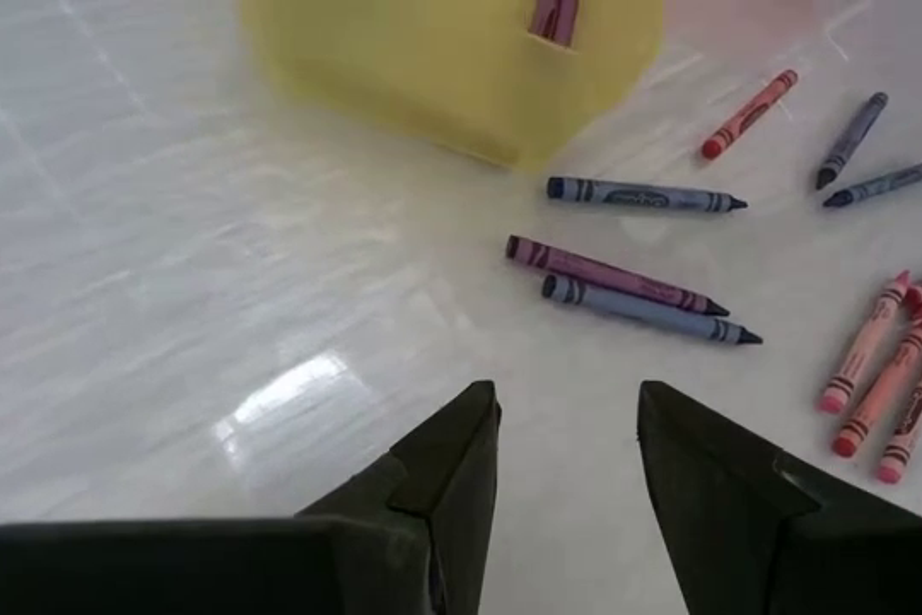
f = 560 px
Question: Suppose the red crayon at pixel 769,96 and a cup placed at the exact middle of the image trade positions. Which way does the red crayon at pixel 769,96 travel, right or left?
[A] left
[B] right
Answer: [A]

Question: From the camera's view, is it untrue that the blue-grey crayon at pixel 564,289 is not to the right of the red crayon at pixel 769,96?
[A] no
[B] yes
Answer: [A]

